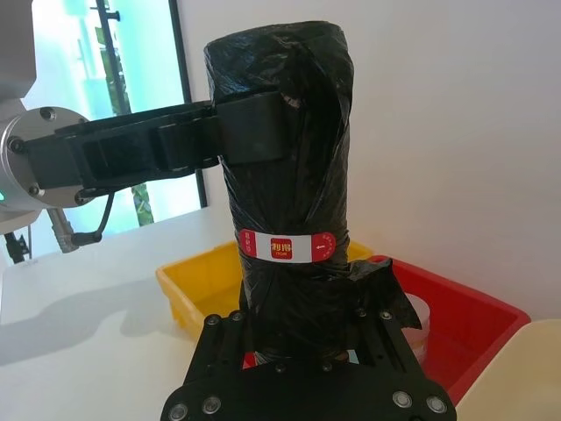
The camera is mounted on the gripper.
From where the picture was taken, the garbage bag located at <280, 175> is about 11.6cm away.
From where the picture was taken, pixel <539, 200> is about 35.4cm away.
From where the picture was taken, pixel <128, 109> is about 160.2cm away.
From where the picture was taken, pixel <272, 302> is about 13.8cm away.
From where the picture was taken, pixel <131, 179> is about 11.9cm away.
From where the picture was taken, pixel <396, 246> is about 51.9cm away.
